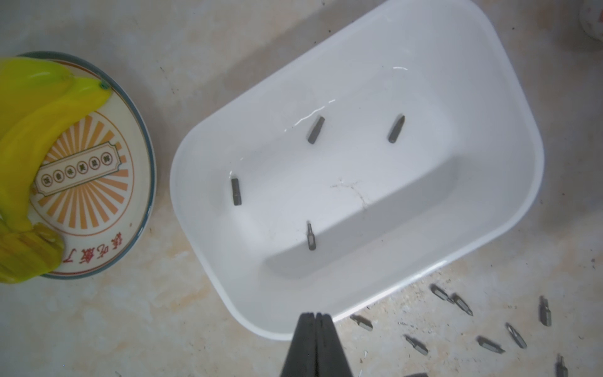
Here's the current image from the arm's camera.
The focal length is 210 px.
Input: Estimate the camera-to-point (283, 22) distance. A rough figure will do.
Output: That's 196 millimeters.
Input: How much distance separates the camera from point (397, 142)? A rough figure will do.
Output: The depth is 198 millimeters.
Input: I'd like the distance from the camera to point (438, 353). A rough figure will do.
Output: Approximately 214 millimeters.
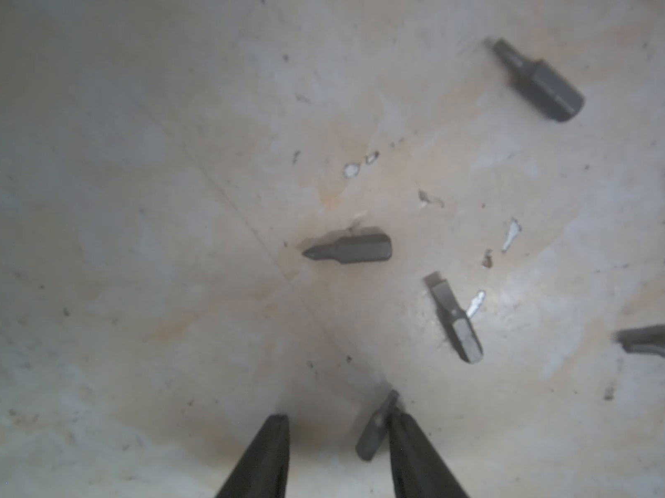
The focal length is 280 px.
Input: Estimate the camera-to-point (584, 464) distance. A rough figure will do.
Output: That's 94 millimeters.
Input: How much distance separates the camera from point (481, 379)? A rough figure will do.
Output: The depth is 87 millimeters.
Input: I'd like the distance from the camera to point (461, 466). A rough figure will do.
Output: Approximately 94 millimeters.
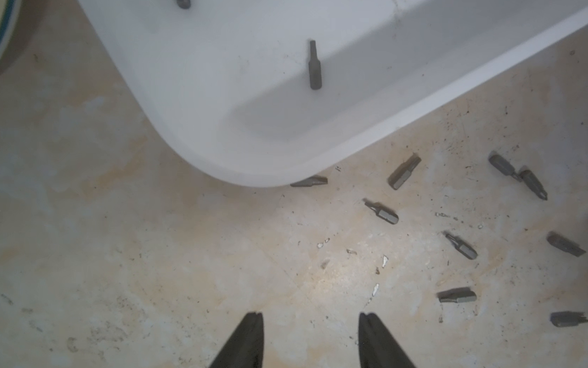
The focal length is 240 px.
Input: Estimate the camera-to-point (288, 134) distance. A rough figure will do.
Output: That's 151 millimeters.
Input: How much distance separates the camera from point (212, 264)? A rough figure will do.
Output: The depth is 171 millimeters.
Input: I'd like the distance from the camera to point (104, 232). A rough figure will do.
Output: Approximately 169 millimeters.
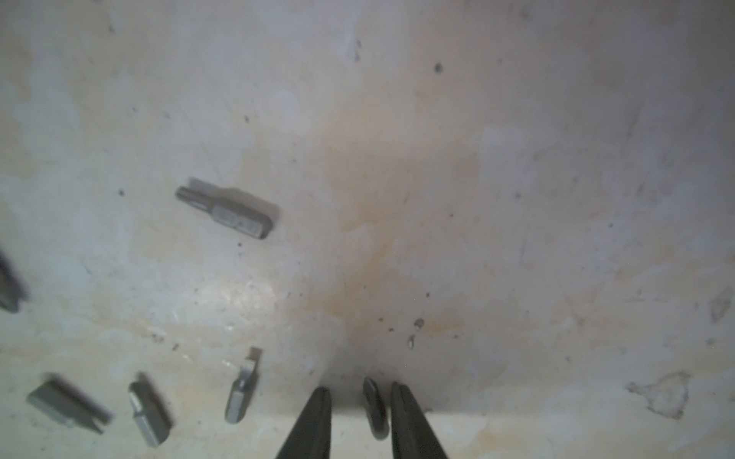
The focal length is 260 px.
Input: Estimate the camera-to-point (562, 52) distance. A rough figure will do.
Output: That's 63 millimeters.
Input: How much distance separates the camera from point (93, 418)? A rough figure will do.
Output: The depth is 92 millimeters.
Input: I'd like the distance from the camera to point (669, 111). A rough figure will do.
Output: Approximately 68 millimeters.
